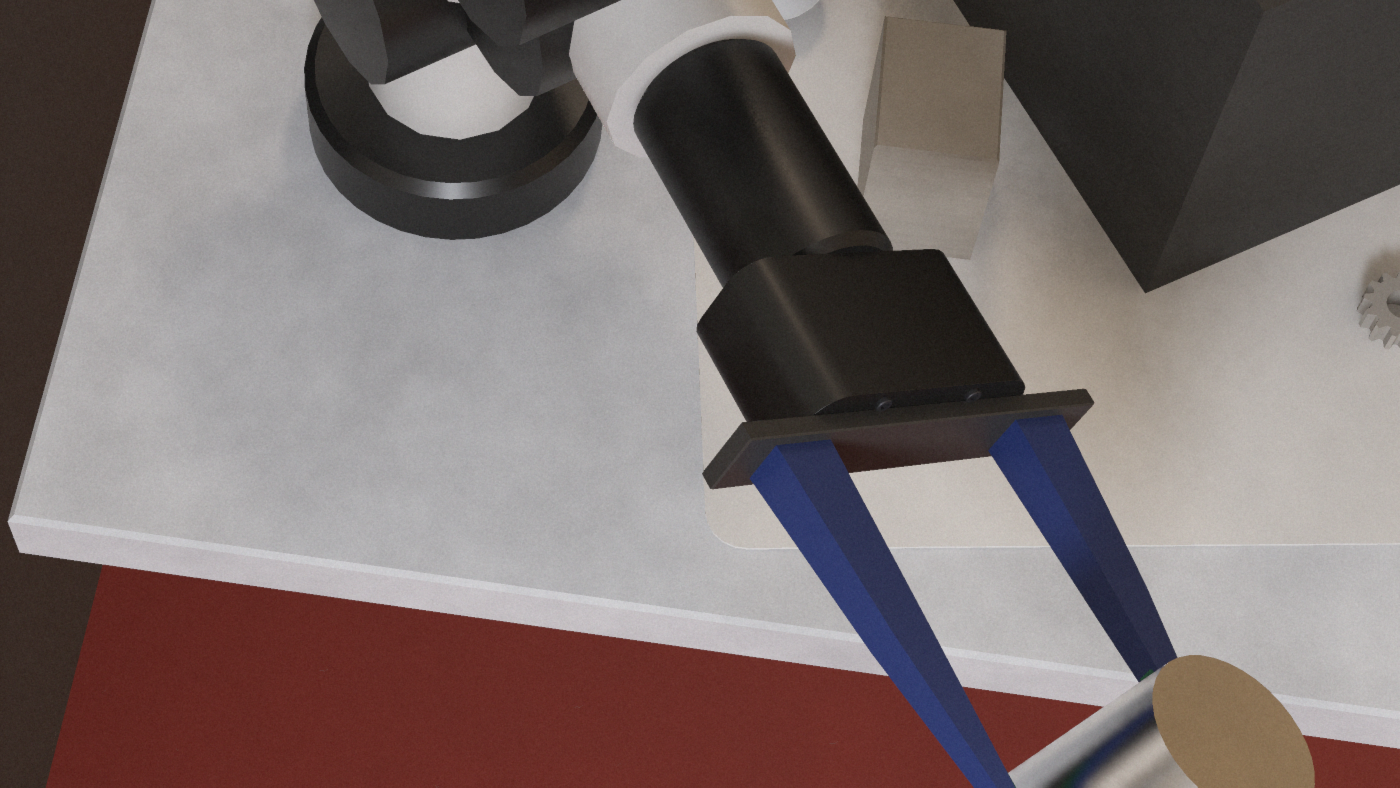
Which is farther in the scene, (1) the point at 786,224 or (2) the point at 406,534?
(2) the point at 406,534

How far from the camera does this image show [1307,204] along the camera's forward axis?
37.52 inches

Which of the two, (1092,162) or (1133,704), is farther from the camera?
(1092,162)

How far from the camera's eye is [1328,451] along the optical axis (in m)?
0.926

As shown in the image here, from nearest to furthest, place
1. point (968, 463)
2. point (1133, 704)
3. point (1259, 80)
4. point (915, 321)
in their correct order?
point (1133, 704) < point (915, 321) < point (1259, 80) < point (968, 463)

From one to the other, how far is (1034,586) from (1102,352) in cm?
9.5

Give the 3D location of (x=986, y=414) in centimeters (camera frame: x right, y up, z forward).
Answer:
(7.9, -0.6, 73.8)

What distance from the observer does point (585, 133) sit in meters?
0.932

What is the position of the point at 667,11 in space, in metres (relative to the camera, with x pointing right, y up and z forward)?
(-0.009, 0.110, 0.767)

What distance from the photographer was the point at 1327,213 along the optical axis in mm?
970

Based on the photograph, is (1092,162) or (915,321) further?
(1092,162)

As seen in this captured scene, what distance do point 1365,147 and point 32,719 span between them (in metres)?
0.897

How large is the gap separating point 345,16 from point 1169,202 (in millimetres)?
284

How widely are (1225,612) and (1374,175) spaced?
17.8 centimetres

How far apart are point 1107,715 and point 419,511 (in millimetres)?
308

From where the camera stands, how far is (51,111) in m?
1.379

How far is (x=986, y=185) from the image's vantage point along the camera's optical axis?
90.9 centimetres

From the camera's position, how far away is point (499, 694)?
5.345 ft

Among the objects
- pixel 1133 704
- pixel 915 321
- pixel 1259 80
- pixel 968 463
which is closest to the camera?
pixel 1133 704

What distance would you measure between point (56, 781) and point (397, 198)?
779 mm

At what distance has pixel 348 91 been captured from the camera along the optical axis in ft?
3.050

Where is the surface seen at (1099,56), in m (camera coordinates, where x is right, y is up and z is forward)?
(0.137, 0.116, 0.913)

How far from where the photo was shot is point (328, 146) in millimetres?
927
